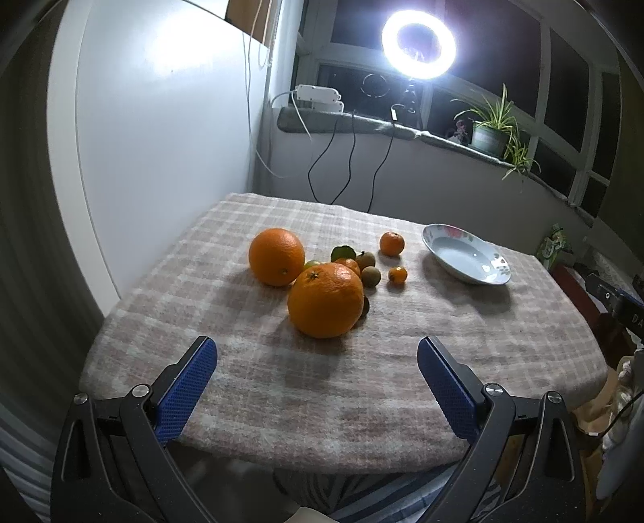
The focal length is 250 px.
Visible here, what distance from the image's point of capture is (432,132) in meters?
1.216

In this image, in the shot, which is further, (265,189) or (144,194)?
(265,189)

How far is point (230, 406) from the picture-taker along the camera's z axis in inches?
6.50

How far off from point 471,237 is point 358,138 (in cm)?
43.5

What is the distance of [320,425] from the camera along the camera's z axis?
0.163 metres

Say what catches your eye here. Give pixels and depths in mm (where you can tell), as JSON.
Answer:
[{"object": "dark little fruit", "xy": [365, 306]}, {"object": "small mandarin", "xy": [347, 265]}, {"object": "checked tablecloth", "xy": [281, 394], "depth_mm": 180}, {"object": "pale green fruit", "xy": [311, 264]}, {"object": "plate", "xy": [499, 277], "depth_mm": 329}]

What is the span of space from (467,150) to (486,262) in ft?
1.549

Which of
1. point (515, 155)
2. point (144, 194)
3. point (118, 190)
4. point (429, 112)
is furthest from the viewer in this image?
point (429, 112)

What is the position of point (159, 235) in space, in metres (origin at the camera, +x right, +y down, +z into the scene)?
(-0.240, -0.048, 0.320)

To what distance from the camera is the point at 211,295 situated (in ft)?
0.856

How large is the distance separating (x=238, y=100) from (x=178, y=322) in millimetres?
508

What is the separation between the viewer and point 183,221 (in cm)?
38.3

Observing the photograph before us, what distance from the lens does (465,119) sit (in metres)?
1.083

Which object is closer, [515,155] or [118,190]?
[118,190]

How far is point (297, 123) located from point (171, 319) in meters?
0.640

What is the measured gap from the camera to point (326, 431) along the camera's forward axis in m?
0.160

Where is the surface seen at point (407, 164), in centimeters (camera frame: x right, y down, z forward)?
(27.8, -31.8, 68.4)

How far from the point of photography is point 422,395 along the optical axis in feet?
0.614
